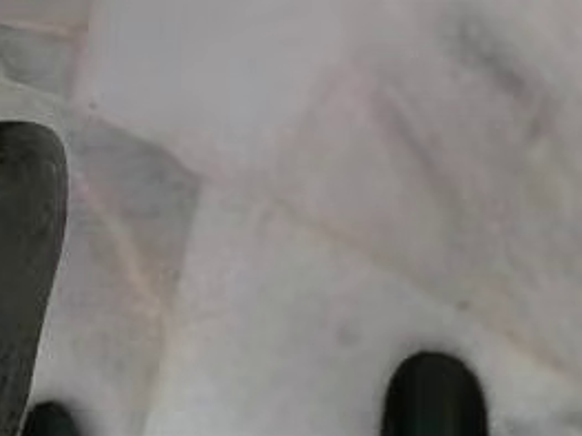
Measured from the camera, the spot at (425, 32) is 666 millimeters away.
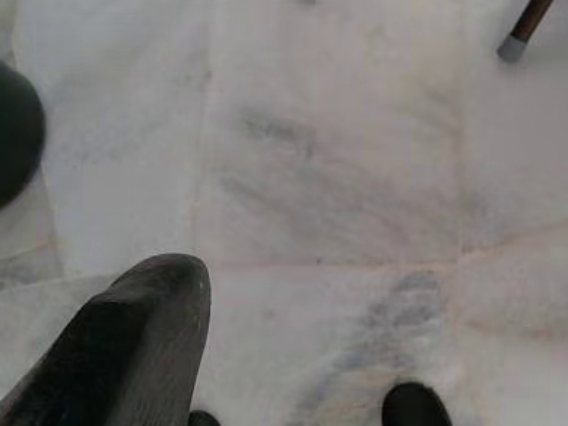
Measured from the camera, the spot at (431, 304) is 643 millimeters away.
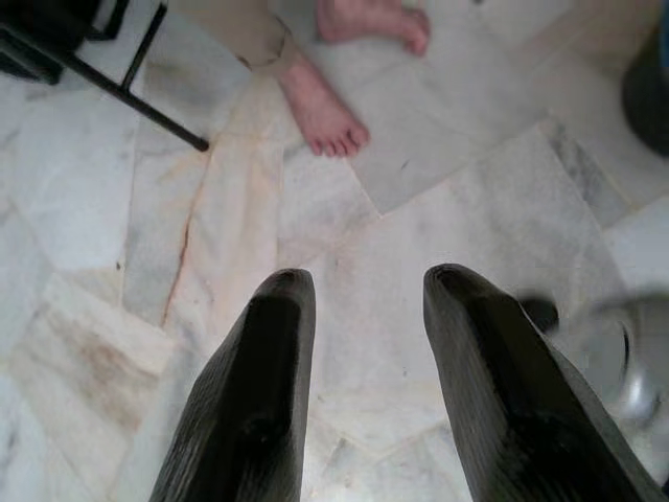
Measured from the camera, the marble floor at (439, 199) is 684 millimeters away.
